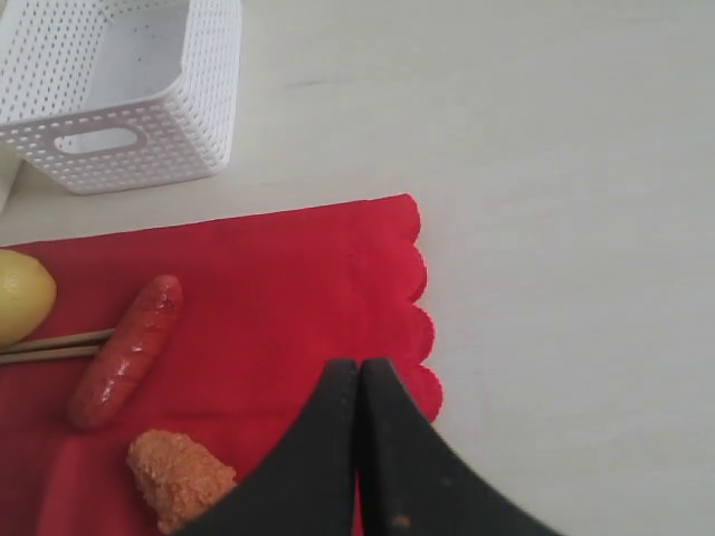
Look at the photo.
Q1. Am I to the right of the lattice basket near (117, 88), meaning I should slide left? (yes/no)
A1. Yes.

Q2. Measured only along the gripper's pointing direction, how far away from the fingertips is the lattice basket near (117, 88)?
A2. Around 374 mm.

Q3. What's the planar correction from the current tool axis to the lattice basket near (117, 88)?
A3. 192 mm to the left / 36 mm up.

